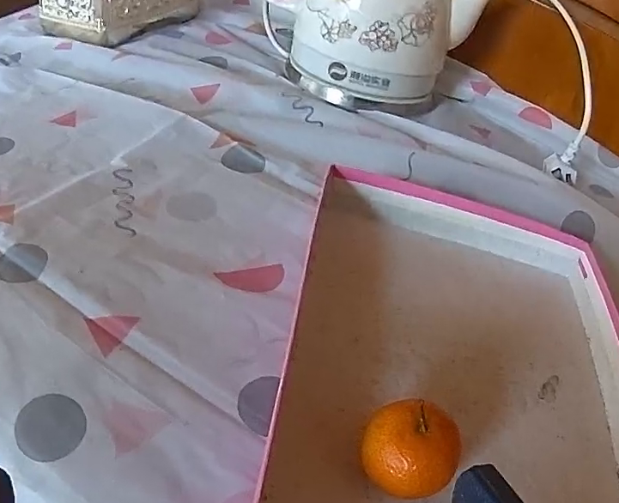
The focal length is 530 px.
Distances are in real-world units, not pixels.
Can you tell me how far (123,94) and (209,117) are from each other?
0.249 feet

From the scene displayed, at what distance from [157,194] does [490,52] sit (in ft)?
1.373

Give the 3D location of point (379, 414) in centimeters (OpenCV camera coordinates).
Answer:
(2.7, 6.0, 19.1)

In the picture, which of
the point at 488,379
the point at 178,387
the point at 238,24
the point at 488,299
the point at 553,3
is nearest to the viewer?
the point at 178,387

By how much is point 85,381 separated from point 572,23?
48.7 cm

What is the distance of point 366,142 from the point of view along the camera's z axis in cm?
39.8

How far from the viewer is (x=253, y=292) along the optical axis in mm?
270

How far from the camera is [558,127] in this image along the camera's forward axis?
51.2cm

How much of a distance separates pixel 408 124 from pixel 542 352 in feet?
0.793

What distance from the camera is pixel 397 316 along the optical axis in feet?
0.900

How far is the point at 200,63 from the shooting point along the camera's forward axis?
0.482 metres

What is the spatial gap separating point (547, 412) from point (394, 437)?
117mm

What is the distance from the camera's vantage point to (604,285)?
29.7 cm

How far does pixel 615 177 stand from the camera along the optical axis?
0.495 metres

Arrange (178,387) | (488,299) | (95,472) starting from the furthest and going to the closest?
(488,299)
(178,387)
(95,472)

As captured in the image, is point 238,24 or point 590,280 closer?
point 590,280

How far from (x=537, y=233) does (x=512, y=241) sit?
0.018 metres

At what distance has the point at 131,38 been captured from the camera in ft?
1.768

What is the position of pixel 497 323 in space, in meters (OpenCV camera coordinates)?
(0.109, 0.039, 0.290)

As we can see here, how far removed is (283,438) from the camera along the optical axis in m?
0.205

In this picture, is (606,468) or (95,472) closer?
(95,472)

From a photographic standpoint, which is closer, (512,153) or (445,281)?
(445,281)

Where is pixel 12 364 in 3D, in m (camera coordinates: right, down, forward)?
(-0.130, 0.048, 0.203)
